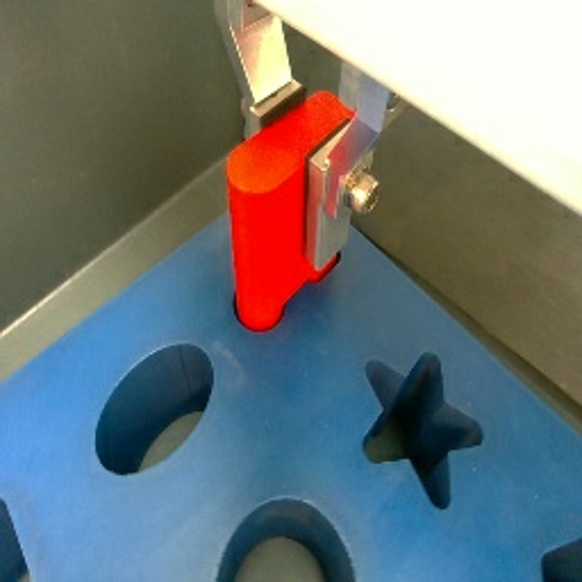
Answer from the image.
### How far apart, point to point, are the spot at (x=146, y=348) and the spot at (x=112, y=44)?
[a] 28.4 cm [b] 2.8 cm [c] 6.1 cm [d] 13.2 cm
[d] 13.2 cm

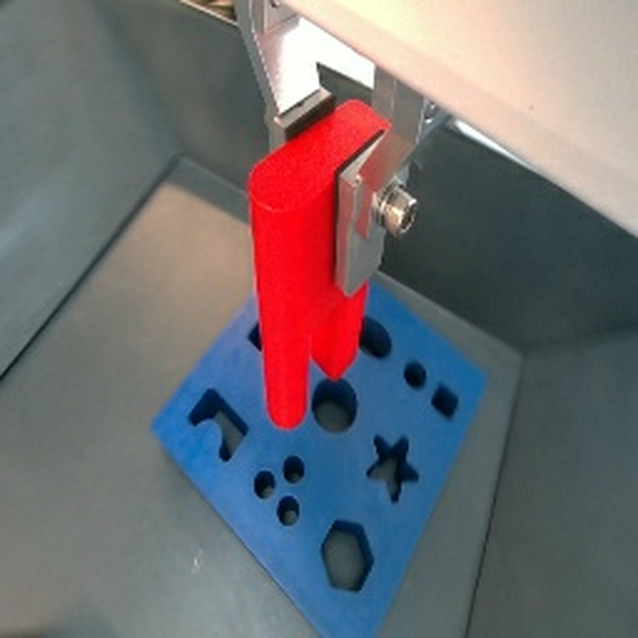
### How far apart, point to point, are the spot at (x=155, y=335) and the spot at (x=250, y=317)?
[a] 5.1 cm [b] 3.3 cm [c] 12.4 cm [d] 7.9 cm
[c] 12.4 cm

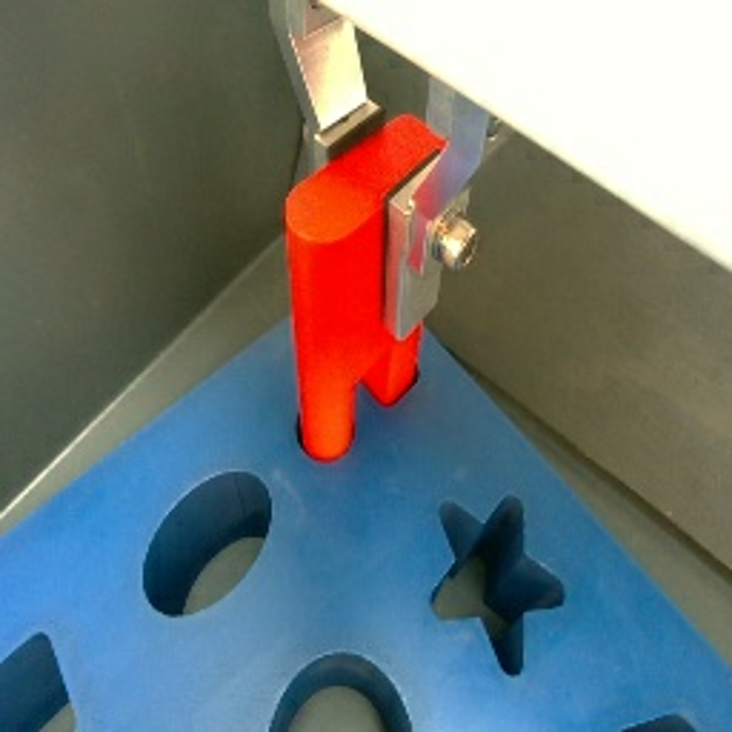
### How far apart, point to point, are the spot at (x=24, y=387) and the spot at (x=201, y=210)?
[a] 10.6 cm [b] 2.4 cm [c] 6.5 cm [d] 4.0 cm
[a] 10.6 cm

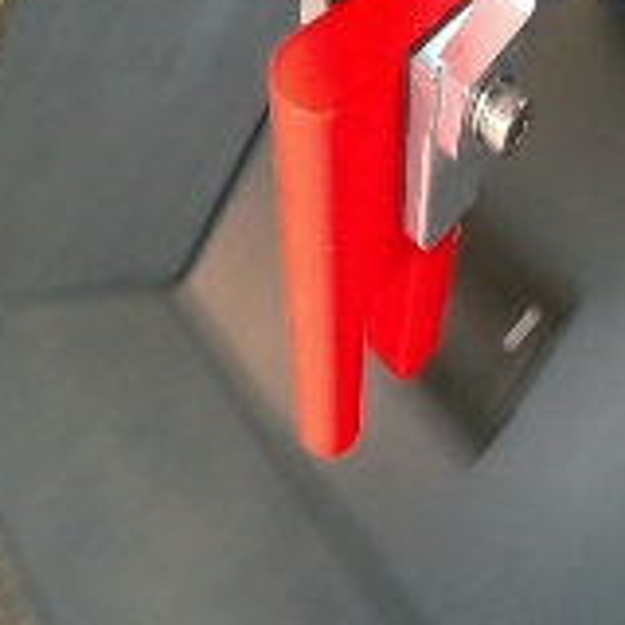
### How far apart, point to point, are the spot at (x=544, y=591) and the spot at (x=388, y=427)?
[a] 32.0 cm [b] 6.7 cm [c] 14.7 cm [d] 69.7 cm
[c] 14.7 cm

